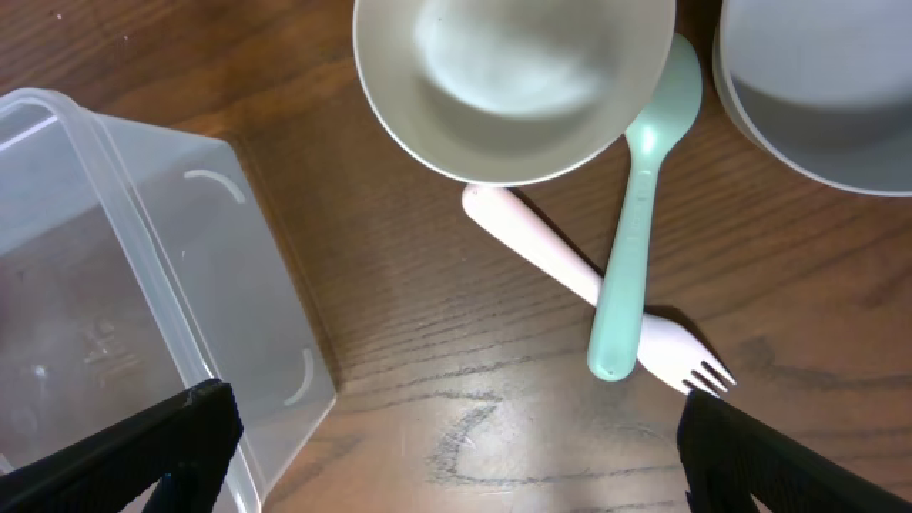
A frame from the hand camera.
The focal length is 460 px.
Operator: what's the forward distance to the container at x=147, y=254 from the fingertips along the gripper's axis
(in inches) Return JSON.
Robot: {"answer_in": 2.6}
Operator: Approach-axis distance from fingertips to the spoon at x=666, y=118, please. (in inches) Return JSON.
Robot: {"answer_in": 5.4}
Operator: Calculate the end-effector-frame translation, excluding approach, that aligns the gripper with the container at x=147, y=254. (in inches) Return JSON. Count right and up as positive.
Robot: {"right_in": -4.0, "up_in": 0.3}
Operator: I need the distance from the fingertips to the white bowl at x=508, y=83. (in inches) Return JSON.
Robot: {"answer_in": 6.8}
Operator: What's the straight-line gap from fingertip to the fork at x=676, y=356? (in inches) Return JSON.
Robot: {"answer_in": 6.4}
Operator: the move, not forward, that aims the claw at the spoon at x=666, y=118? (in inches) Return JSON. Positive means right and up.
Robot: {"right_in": 3.6, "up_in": 1.6}
